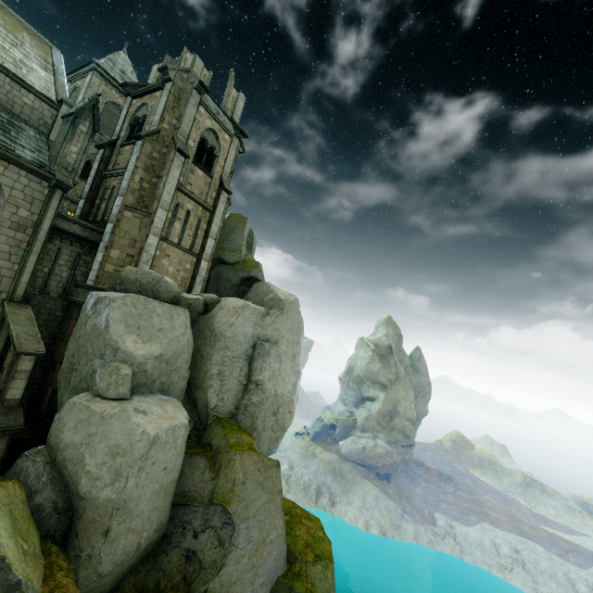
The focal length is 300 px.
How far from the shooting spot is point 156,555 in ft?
39.1

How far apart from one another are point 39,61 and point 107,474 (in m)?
24.0

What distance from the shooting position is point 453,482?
2168 inches

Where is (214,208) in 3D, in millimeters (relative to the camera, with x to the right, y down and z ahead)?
(-5851, -6248, 21156)

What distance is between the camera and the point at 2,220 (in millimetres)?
13375

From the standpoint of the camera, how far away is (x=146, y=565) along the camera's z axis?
11625 mm

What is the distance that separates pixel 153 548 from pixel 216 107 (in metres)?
25.2

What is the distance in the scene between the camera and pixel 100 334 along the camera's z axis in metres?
12.9

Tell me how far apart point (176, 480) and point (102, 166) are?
19.2 m

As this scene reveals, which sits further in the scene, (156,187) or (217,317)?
(156,187)

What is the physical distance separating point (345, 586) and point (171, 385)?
35547 mm

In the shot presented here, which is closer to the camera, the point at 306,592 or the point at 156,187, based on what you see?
the point at 306,592

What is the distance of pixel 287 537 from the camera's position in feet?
49.0

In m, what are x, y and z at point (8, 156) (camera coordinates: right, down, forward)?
(-12.75, -6.22, 13.14)

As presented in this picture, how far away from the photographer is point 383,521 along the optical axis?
4150cm

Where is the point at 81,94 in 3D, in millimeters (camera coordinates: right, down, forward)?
(-19753, -18564, 27188)

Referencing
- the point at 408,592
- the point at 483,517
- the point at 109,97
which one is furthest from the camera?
the point at 483,517

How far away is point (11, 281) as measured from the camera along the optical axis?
13.9 metres

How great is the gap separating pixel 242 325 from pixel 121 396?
7.12m

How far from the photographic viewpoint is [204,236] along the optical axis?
2091 centimetres

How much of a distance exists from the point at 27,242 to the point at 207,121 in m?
12.9

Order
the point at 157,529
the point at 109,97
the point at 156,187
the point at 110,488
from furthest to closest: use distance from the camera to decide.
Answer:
the point at 109,97 > the point at 156,187 > the point at 157,529 > the point at 110,488

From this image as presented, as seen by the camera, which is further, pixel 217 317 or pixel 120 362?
pixel 217 317
